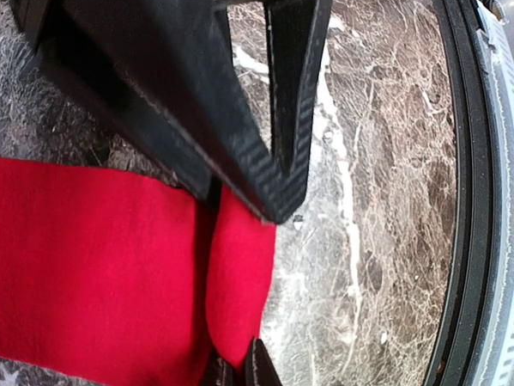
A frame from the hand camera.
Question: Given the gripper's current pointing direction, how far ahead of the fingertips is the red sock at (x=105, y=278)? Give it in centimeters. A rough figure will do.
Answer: 1

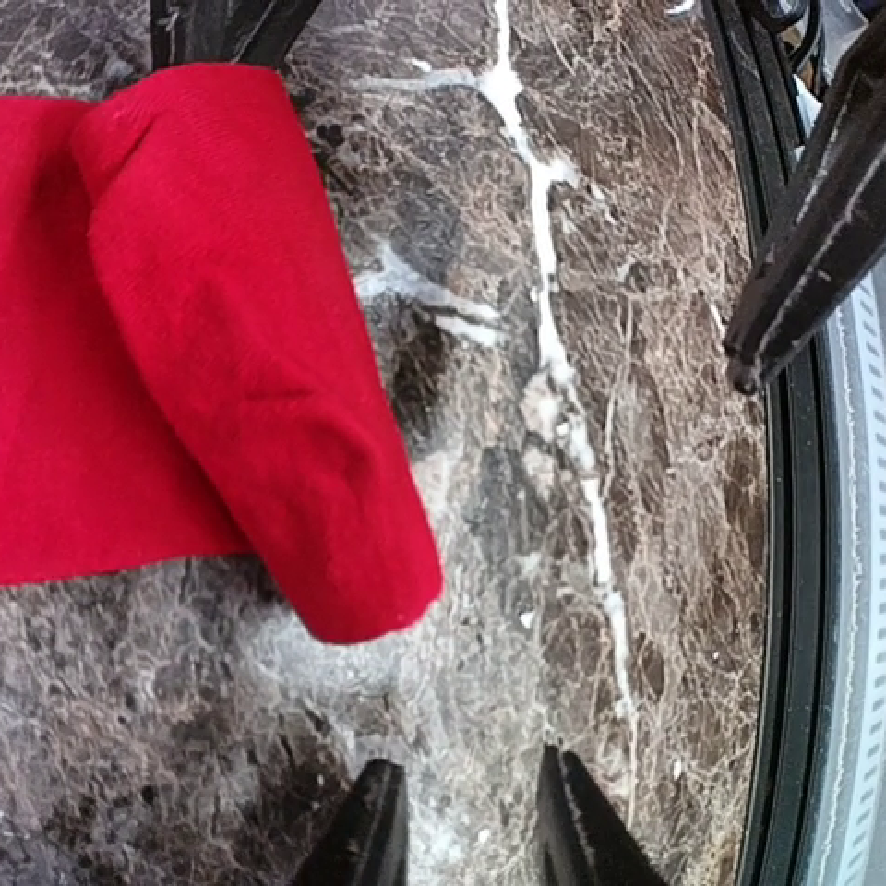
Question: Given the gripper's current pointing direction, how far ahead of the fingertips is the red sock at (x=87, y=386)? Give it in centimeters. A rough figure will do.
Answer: 2

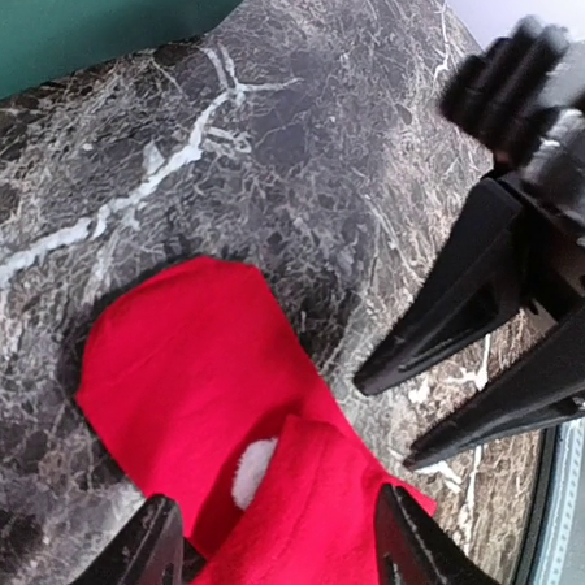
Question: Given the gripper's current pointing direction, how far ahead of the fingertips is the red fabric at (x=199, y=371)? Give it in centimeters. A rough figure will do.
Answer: 5

